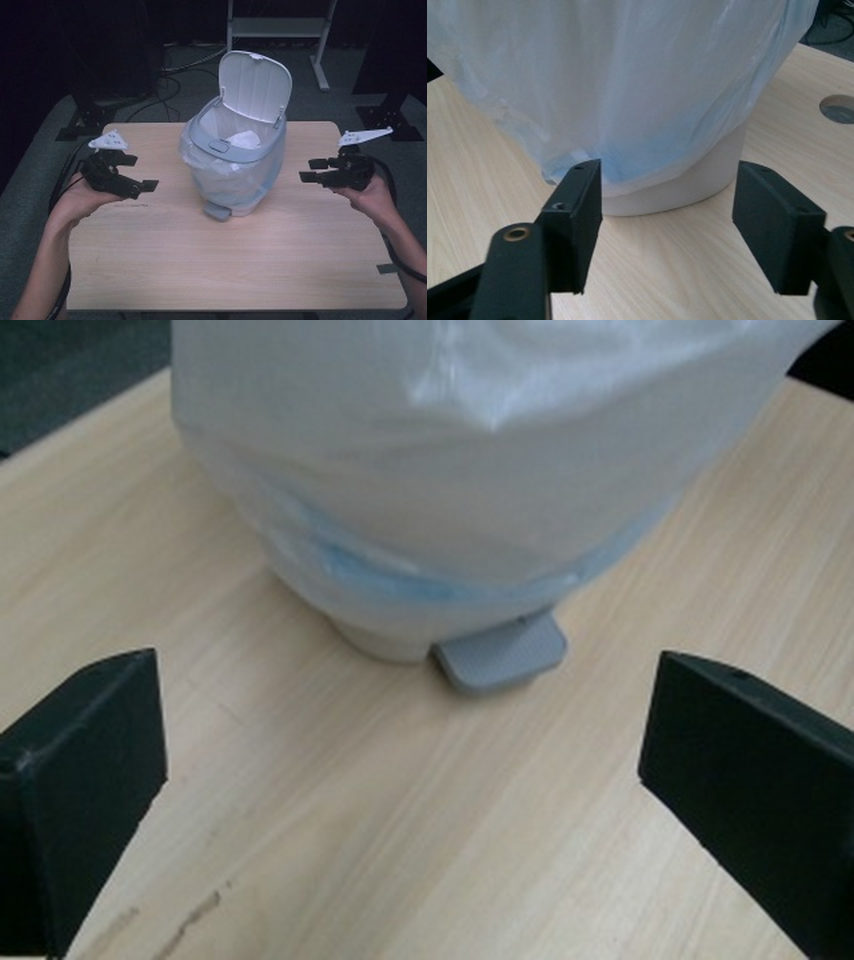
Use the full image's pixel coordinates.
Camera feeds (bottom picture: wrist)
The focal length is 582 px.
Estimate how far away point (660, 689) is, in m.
0.096
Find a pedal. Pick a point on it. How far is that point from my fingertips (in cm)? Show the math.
Where the fingertips would meet: at (401, 679), depth: about 11.4 cm
Pedal: at (500, 649), depth: about 30.9 cm
Forward = object depth - fingertip depth = 30.9 - 11.4 = 19.5 cm
Right of the fingertips: about 6.9 cm
Down from the fingertips: about -0.3 cm
Straight-line distance = sqrt(forward^2 + right^2 + down^2) = sqrt(19.5^2 + 6.9^2 + (-0.3)^2) = 20.7 cm
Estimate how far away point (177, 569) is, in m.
0.370
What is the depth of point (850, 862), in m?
0.066
